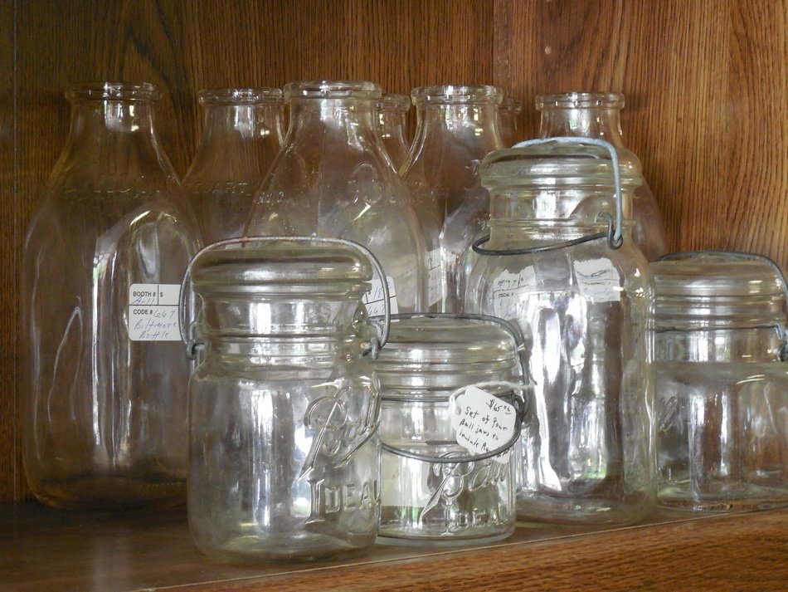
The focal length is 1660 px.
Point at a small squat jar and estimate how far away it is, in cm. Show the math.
Location: (282, 402)
Edge pixels: (282, 240), (284, 559)
Size in pixels = sqrt((284 - 282)**2 + (559 - 240)**2) = 319 px
Physical size ~ 15.1 cm
Depth = focal length * physical size / size in pixels = 1660 * 15.1 / 319 = 78.6 cm
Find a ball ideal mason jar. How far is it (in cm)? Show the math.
Location: (573, 327)
Edge pixels: (547, 141), (600, 523)
Size in pixels = sqrt((600 - 547)**2 + (523 - 141)**2) = 386 px
Physical size ~ 20.6 cm
Depth = focal length * physical size / size in pixels = 1660 * 20.6 / 386 = 88.6 cm
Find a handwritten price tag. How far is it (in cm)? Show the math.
Location: (483, 422)
Edge pixels: (462, 393), (508, 462)
Size in pixels = sqrt((508 - 462)**2 + (462 - 393)**2) = 83 px
Physical size ~ 4.1 cm
Depth = focal length * physical size / size in pixels = 1660 * 4.1 / 83 = 82.0 cm
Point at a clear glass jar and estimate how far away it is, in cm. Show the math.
Location: (107, 311)
Edge pixels: (100, 507), (114, 82)
Size in pixels = sqrt((114 - 100)**2 + (507 - 82)**2) = 425 px
Physical size ~ 23.8 cm
Depth = focal length * physical size / size in pixels = 1660 * 23.8 / 425 = 93.0 cm
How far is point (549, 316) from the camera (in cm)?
88.1
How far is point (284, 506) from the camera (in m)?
0.780
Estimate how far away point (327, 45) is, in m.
1.089
